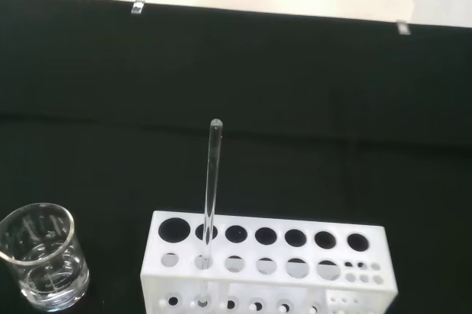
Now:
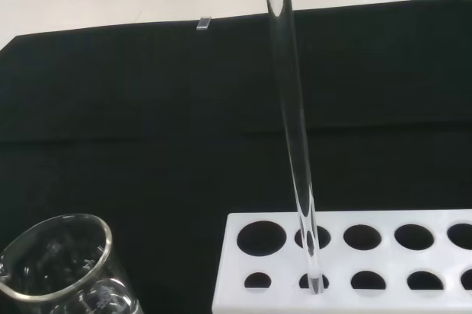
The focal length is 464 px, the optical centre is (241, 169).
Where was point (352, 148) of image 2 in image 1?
[248, 151]
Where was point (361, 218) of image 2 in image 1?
[237, 221]
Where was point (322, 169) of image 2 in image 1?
[224, 166]
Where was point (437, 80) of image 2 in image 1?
[317, 98]
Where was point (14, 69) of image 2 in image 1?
out of view
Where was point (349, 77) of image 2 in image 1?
[255, 86]
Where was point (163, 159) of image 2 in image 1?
[100, 143]
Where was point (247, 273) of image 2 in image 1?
[163, 253]
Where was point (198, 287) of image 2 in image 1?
[126, 251]
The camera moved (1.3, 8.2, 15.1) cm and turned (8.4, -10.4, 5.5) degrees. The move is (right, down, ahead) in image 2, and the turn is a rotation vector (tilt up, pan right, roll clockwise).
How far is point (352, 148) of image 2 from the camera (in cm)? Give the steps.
Same point in image 1: (248, 151)
Lens distortion: small
Without the rotation = (248, 151) rotated by (-8.4, 10.4, -5.5) degrees = (335, 215)
Shift in y = 215 - 148 = 67 px
Pixels from centre = 215 - 169 = 46 px
Depth = (focal length · move down - pixels from centre · move ahead) / shift = (464 · 8.2 - 46 · 15.1) / 67 = (3804.8 - 694.6) / 67 = 3110.2 / 67 = 46.4 cm
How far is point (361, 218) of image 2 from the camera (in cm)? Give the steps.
Same point in image 1: (237, 221)
Lens distortion: small
Without the rotation = (237, 221) rotated by (-8.4, 10.4, -5.5) degrees = (332, 289)
Shift in y = 289 - 218 = 71 px
Pixels from centre = 289 - 169 = 120 px
Depth = (focal length · move down - pixels from centre · move ahead) / shift = (464 · 8.2 - 120 · 15.1) / 71 = (3804.8 - 1812) / 71 = 1992.8 / 71 = 28.1 cm
